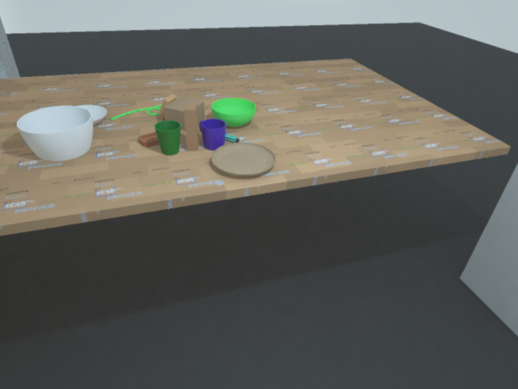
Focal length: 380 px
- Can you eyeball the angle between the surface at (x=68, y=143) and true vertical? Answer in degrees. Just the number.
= 12
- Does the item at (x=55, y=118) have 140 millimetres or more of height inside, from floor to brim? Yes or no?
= no
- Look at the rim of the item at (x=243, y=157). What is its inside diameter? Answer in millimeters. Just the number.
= 173
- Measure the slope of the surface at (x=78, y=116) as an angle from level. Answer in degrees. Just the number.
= 81
